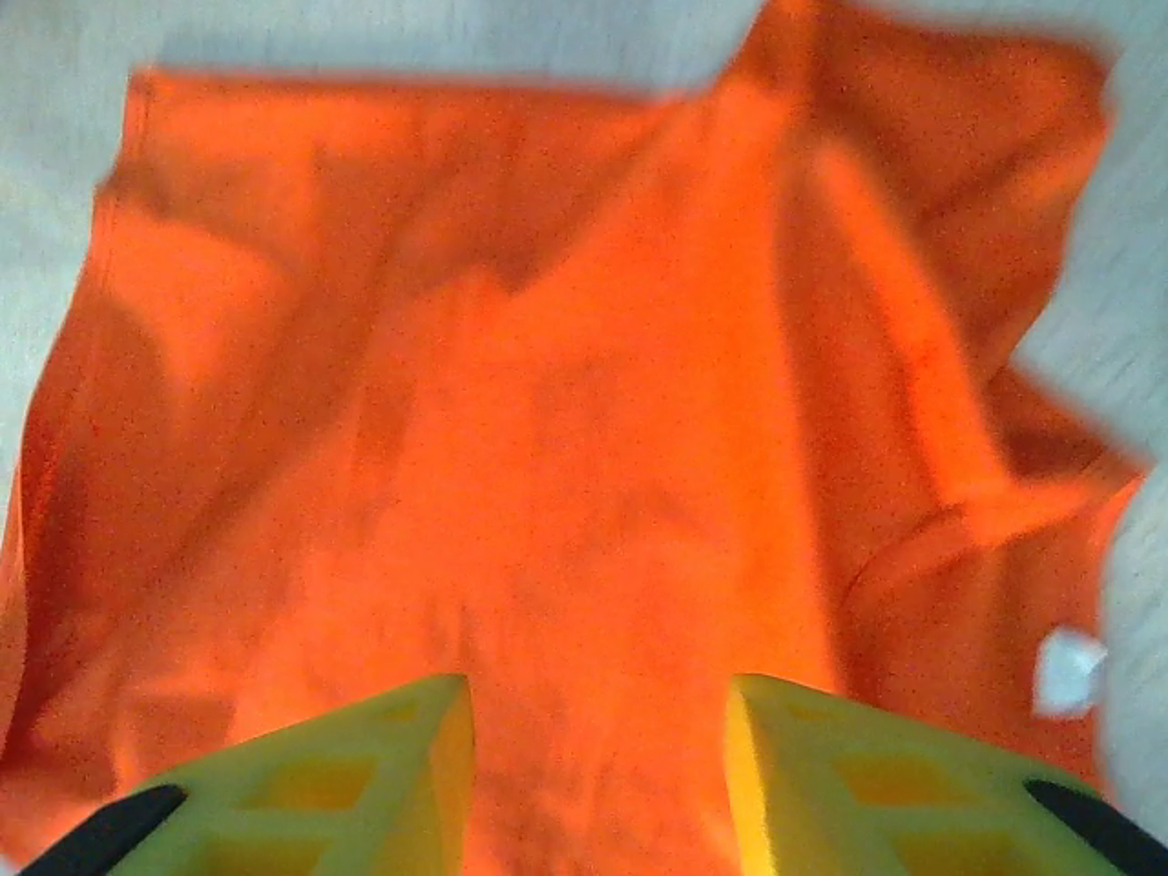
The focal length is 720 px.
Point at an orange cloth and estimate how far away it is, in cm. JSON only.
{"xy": [597, 406], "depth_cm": 31.7}
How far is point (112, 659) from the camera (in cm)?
35.7
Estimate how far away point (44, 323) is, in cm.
42.5
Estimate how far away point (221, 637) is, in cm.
34.8
